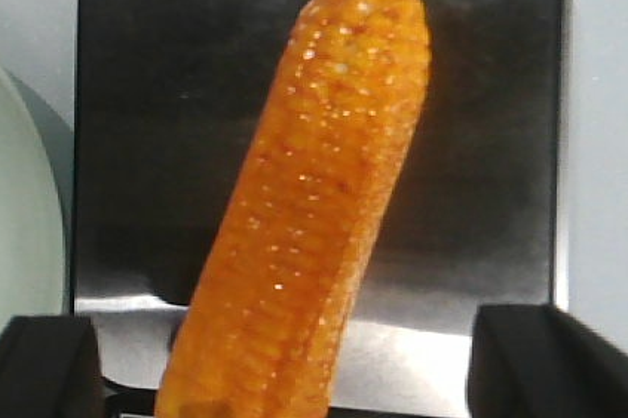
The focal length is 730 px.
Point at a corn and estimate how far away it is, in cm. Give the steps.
Location: (244, 397)
Edge pixels: (230, 199), (371, 248)
Apparent size = √((371 - 230)² + (248 - 199)²) = 149 px
Physical size ≈ 3.6 cm
Depth = focal length × physical size / apparent size = 730 × 3.6 / 149 = 17.6 cm
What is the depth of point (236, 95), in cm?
21.1
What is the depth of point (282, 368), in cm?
16.8
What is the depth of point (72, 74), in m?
0.259
